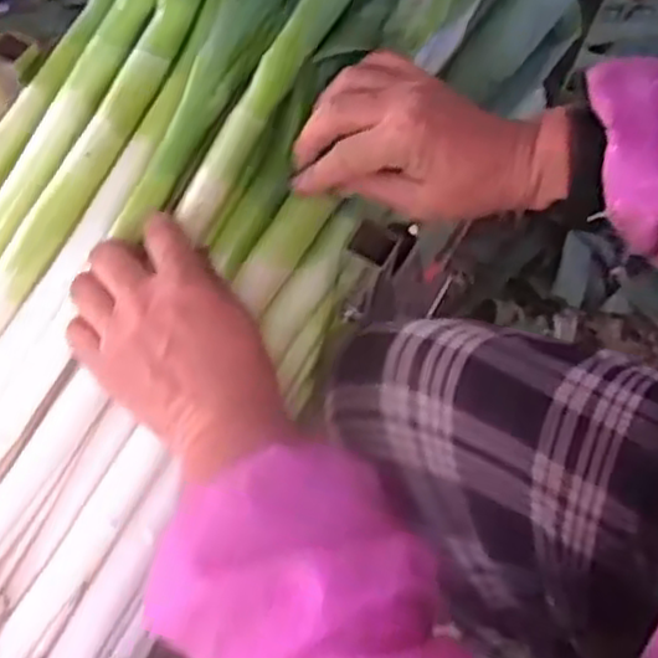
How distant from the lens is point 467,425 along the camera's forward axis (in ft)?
1.342

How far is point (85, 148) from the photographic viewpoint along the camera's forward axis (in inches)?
18.63

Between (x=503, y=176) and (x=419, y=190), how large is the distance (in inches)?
1.75

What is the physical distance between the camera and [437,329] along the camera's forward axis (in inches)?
17.15

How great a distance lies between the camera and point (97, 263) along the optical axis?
0.428 m

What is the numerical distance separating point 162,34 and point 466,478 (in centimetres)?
29.9

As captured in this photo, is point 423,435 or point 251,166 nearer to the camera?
point 423,435

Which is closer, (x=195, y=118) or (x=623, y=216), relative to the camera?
(x=623, y=216)

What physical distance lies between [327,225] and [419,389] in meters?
0.130

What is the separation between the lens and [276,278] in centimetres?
49.7

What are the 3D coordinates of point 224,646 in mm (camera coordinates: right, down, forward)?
(-41, 116, 339)

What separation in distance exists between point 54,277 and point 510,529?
0.915 feet

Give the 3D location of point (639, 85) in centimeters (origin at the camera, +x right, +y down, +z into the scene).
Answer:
(15.9, -12.6, 42.7)

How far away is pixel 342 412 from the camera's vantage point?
441mm

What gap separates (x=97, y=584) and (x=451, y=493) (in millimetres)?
208

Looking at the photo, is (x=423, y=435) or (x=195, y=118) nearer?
(x=423, y=435)

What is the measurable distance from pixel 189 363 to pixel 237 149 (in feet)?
0.468

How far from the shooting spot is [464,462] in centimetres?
41.1

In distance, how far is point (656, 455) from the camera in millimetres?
419

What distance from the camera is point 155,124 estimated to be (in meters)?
0.481

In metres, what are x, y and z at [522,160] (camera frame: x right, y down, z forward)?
(0.100, -0.089, 0.437)
